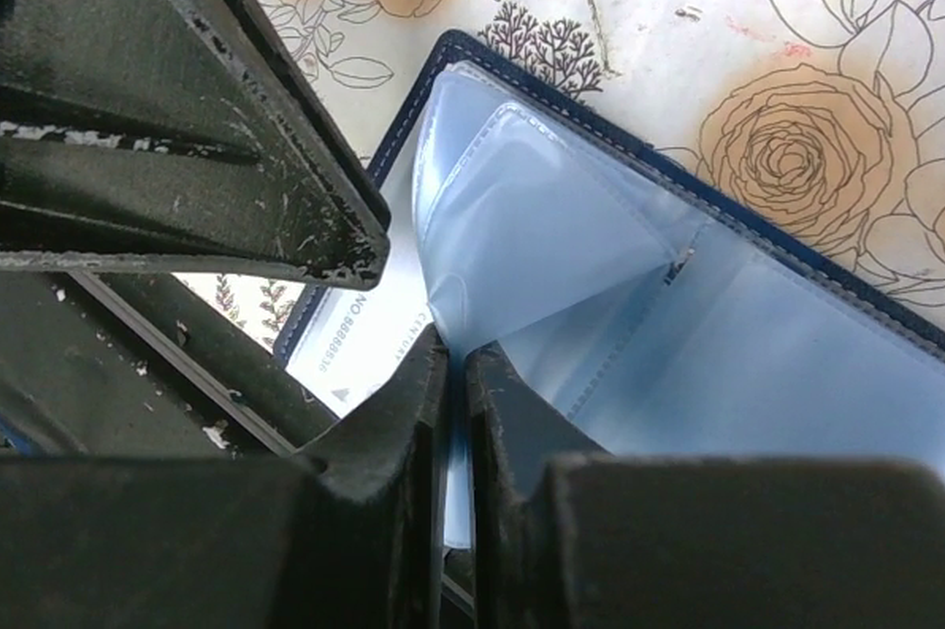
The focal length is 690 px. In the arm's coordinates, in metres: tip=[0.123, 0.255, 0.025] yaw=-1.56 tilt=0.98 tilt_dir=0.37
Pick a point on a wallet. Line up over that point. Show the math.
Wallet: at (690, 331)
Spot straight below the gripper: (497, 332)
Offset right in the image ~ 0.047 m
Offset up in the image ~ 0.002 m
Image right, in the arm's axes = (cos(yaw), sin(yaw)) = (cos(-1.56), sin(-1.56)) = (0.011, -1.000)
Image up, in the arm's axes = (-sin(yaw), cos(yaw)) = (1.000, 0.011)
Move = offset right * image right + offset up * image up = 0.047 * (0.011, -1.000) + 0.002 * (1.000, 0.011) = (0.003, -0.047) m
Target = tip + move = (0.123, 0.255) + (0.003, -0.047) = (0.126, 0.208) m
Distance to move = sqrt(0.003**2 + (-0.047)**2) = 0.047 m
Lined up already (within 0.02 m)? 0.047 >= 0.02, so no
